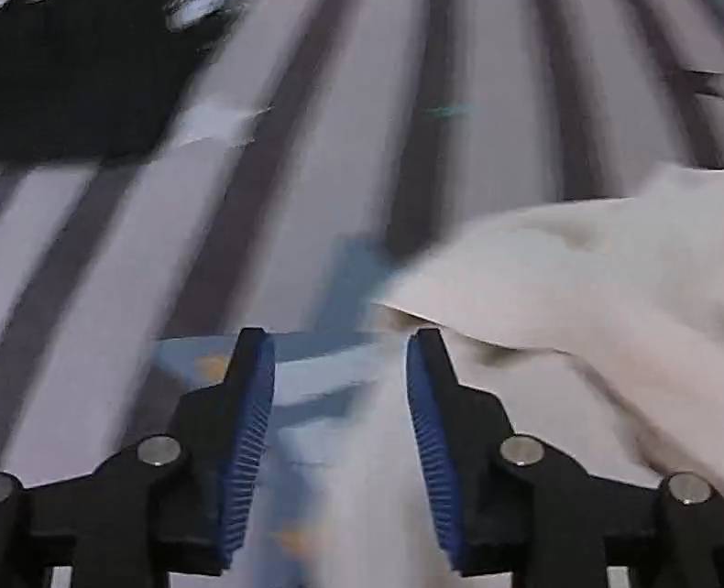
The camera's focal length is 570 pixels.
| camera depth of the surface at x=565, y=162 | 342 mm |
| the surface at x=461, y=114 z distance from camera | 370 mm |
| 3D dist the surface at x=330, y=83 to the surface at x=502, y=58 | 141 mm |
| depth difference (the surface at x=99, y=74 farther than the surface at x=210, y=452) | 289 mm |
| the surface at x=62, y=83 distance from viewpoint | 372 mm |
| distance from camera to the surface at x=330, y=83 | 395 mm |
